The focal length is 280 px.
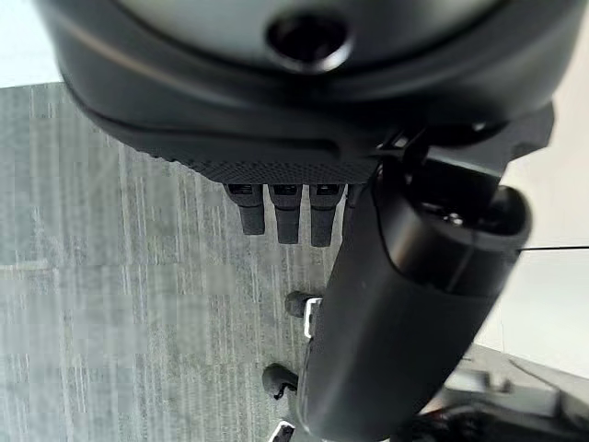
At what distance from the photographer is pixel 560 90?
358mm

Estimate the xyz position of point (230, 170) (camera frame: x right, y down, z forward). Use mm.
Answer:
(-21, -17, 77)

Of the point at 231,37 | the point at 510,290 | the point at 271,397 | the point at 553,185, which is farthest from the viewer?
the point at 271,397

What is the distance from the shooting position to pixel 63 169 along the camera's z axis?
0.53 meters

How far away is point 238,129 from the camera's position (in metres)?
0.06

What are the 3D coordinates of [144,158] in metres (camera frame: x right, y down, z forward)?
(-0.325, -0.145, 0.554)

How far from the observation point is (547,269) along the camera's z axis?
0.39 metres

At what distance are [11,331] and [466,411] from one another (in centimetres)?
76.0

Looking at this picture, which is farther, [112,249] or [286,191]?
[112,249]

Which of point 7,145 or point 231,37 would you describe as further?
point 7,145

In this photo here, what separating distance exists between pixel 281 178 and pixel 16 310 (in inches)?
28.35

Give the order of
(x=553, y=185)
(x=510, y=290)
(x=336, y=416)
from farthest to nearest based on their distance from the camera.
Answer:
(x=510, y=290), (x=553, y=185), (x=336, y=416)

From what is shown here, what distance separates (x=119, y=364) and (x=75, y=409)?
12.3cm

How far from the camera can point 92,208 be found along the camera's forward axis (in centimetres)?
53.4

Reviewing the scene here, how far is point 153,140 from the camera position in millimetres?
60

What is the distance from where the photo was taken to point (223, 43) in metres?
0.04

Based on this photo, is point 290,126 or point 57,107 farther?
point 57,107

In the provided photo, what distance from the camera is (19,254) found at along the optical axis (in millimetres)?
519

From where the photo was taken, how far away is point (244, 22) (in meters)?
0.04

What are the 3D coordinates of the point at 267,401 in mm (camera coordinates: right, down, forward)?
(-85, 355, 581)

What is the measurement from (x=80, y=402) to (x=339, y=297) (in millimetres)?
712

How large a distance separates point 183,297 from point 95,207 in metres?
0.24

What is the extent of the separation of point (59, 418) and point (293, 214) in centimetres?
70.5
